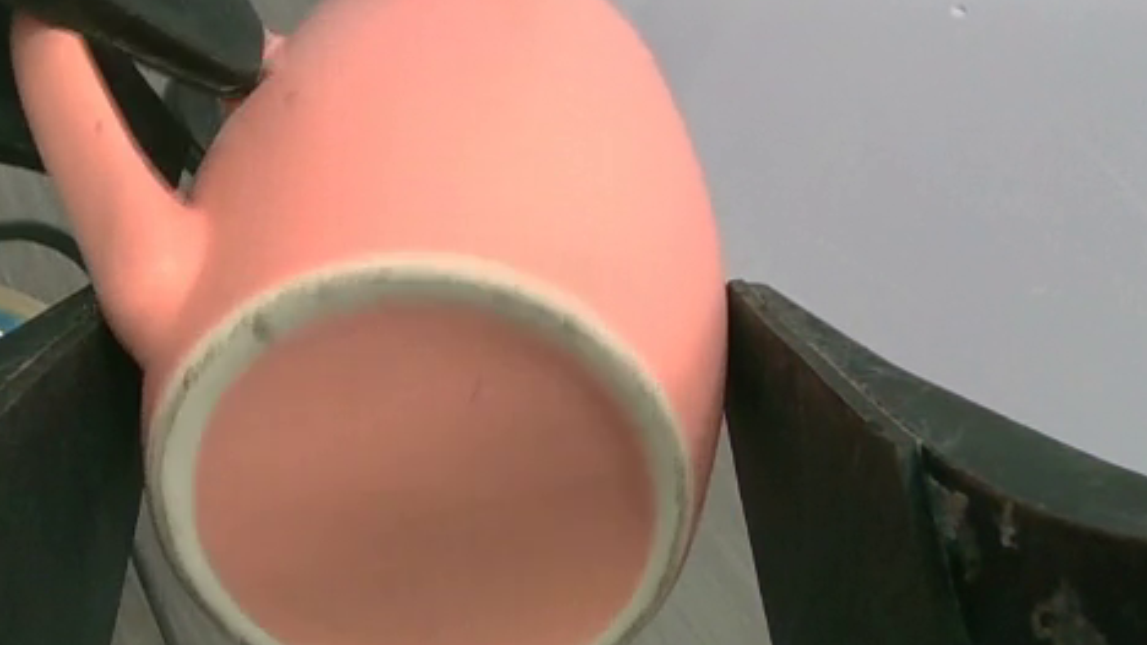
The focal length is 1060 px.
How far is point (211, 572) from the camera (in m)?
0.111
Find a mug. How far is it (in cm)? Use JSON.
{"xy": [415, 305], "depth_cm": 10.0}
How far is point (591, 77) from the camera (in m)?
0.135
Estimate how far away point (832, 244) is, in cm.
58.4
